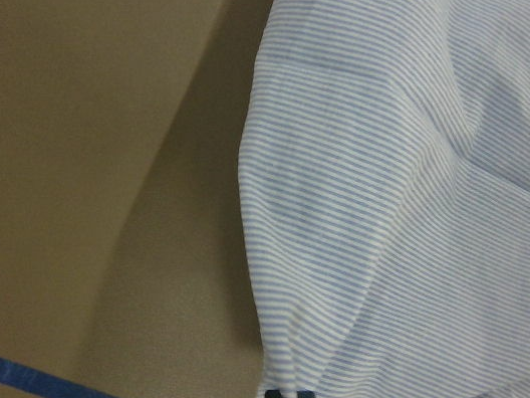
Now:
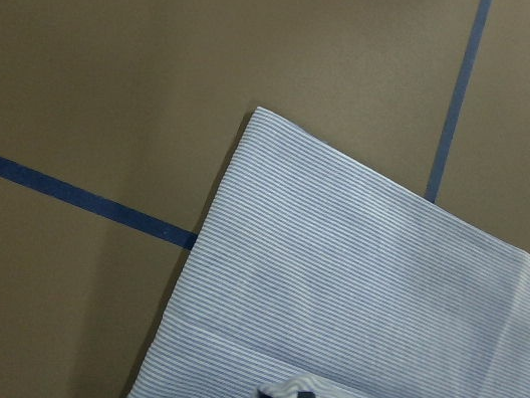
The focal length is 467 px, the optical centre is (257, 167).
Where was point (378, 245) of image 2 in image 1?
out of view
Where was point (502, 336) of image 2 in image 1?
out of view
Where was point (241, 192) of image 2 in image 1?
out of view
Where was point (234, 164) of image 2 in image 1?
out of view
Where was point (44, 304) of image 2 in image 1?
out of view
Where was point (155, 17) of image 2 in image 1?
out of view
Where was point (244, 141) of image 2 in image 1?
out of view
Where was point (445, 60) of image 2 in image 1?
out of view
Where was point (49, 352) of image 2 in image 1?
out of view
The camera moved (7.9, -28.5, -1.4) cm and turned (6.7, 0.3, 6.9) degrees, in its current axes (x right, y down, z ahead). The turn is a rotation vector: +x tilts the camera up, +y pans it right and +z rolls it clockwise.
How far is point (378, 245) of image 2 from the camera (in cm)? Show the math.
Match in image 1: out of view, so can't triangulate
Depth by eye: about 31.6 cm
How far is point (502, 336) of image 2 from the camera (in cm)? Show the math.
Match in image 1: out of view, so can't triangulate
Depth by eye: about 33.5 cm
